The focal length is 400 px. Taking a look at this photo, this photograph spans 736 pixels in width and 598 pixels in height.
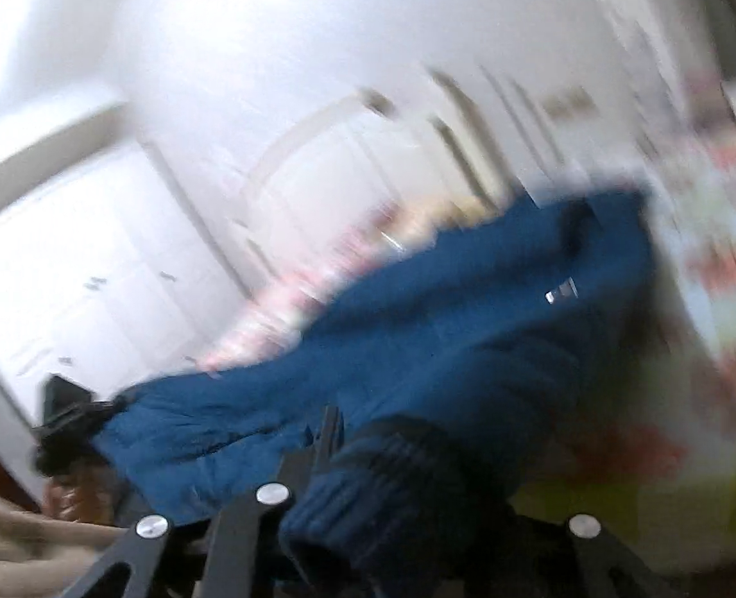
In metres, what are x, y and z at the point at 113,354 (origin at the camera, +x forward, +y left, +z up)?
(2.072, 1.573, -0.321)

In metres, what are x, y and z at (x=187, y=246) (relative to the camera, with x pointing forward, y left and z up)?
(2.555, 1.253, 0.376)

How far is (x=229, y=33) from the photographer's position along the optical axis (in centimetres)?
160.9

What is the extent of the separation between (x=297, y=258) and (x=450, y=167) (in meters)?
1.06

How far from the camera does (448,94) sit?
1.30 m

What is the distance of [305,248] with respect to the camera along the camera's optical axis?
213.2 cm

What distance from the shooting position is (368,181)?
5.569 ft

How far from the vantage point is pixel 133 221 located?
231.1 cm

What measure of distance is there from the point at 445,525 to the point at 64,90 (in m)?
3.21

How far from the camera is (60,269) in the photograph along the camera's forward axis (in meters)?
1.91

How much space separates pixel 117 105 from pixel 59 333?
1.58 metres

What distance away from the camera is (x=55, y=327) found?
1.84 m

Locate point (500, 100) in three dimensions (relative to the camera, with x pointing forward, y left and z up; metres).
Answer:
(1.252, -0.473, 0.723)

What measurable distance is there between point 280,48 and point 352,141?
0.60 metres

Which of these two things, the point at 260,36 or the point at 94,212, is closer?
the point at 260,36

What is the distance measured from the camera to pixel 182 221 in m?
2.55

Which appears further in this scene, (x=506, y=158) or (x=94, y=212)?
(x=94, y=212)

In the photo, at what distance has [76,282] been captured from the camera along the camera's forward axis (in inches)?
77.86

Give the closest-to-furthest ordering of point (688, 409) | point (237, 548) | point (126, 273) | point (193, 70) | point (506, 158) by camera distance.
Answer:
point (237, 548) → point (688, 409) → point (506, 158) → point (193, 70) → point (126, 273)

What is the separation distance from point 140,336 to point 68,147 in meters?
1.41

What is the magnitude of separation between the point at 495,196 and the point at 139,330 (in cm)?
217.3

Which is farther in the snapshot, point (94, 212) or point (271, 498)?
point (94, 212)

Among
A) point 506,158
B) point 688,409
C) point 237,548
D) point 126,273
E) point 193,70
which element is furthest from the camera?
point 126,273
